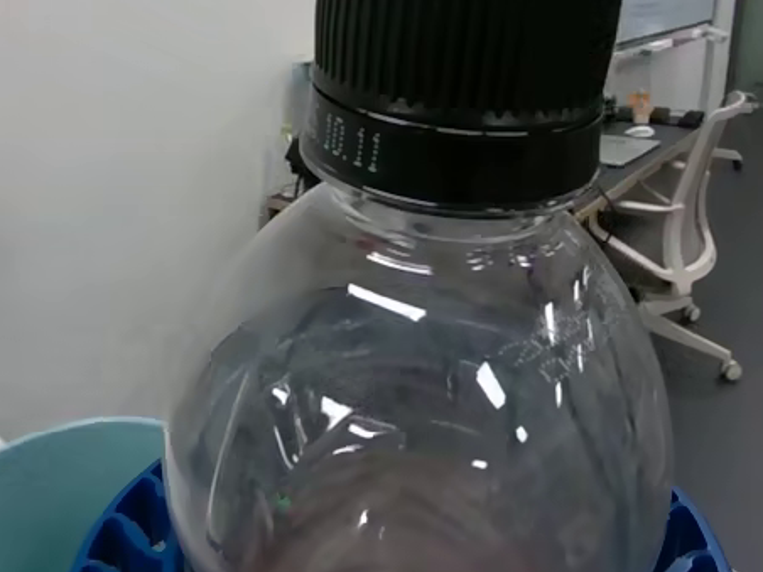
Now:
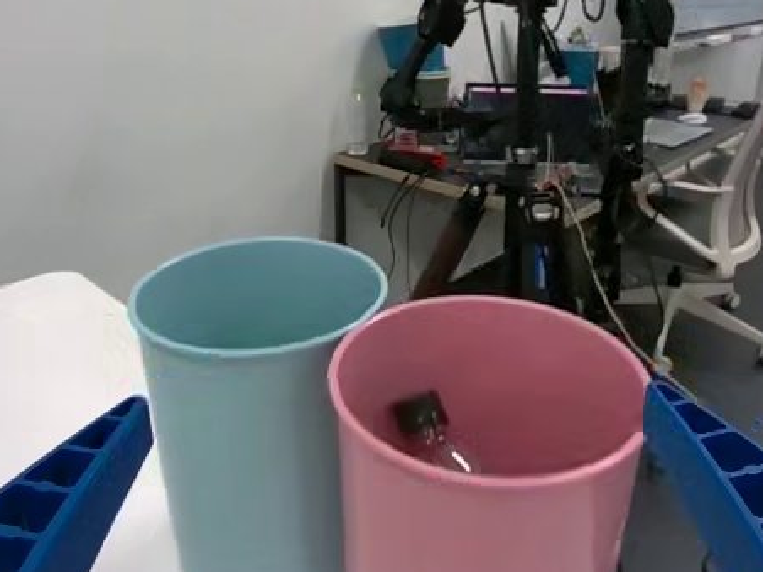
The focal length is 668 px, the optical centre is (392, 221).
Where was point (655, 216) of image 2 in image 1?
[608, 239]
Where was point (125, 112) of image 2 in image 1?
[26, 177]
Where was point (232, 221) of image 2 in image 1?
[159, 281]
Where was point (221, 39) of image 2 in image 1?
[131, 89]
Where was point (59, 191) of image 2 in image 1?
out of view
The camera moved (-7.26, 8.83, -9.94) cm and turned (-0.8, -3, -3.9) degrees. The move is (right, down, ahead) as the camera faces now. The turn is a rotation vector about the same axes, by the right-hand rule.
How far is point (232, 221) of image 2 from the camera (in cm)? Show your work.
In image 1: (159, 281)
Lens distortion: small
Without the rotation = (159, 281) rotated by (0.8, 3, 3.9) degrees = (195, 256)
Parallax in x = 195 - 232 = -37 px
Pixels from centre = 195 - 392 = -197 px
Depth = (focal length · move right - pixels from centre · move ahead) / parallax = (668 · (-7.26) - (-197) · (-9.94)) / (-37) = (-4849.68 - 1958.18) / (-37) = -6807.86 / (-37) = 184.0 cm
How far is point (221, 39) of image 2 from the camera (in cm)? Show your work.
In image 1: (131, 89)
Lens distortion: small
Without the rotation = (131, 89) rotated by (0.8, 3, 3.9) degrees = (179, 66)
Parallax in x = 179 - 221 = -42 px
Pixels from centre = 179 - 392 = -213 px
Depth = (focal length · move right - pixels from centre · move ahead) / parallax = (668 · (-7.26) - (-213) · (-9.94)) / (-42) = (-4849.68 - 2117.22) / (-42) = -6966.9 / (-42) = 165.9 cm
